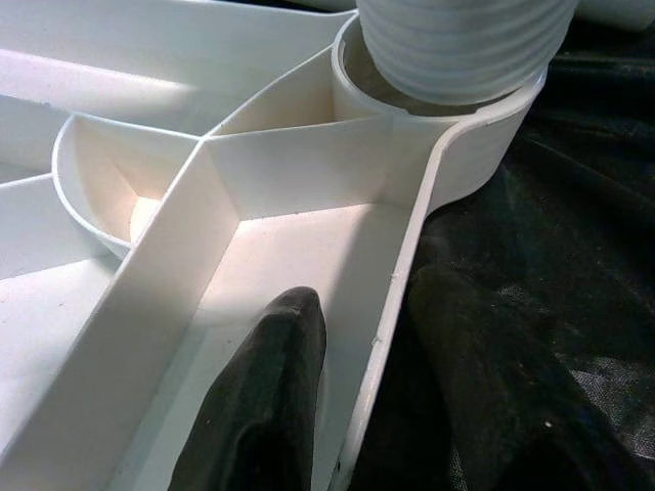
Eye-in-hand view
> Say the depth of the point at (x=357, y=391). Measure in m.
~0.10 metres
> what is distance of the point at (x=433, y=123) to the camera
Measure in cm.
~10 centimetres
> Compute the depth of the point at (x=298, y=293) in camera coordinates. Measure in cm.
~10 centimetres
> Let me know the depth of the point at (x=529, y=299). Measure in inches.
~4 inches
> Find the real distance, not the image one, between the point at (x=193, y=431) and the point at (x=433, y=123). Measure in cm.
~8 centimetres
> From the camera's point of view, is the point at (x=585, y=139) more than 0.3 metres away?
no
